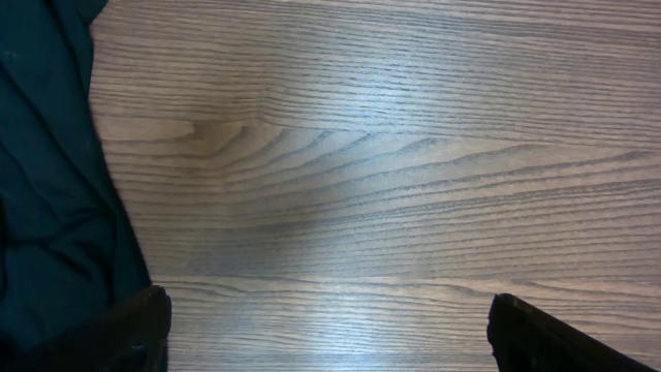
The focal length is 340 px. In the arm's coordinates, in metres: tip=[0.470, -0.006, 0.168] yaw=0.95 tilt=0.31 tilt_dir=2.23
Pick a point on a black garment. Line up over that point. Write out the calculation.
Black garment: pixel (72, 265)
Where the gripper would land: (310, 195)
Offset right in the image ≈ -0.179 m
Offset up in the image ≈ -0.051 m
Image right, in the arm's axes = (cos(yaw), sin(yaw)) = (cos(0.95), sin(0.95)) = (0.582, 0.813)
Image up, in the arm's axes = (-sin(yaw), cos(yaw)) = (-0.813, 0.582)
Move = offset right * image right + offset up * image up = -0.179 * (0.582, 0.813) + (-0.051) * (-0.813, 0.582) = (-0.063, -0.175) m
Goal = tip + move = (0.470, -0.006) + (-0.063, -0.175) = (0.407, -0.181) m
Distance to move = sqrt((-0.063)^2 + (-0.175)^2) = 0.186 m
Lined up to begin with (within 0.02 m)? 0.186 >= 0.02, so no
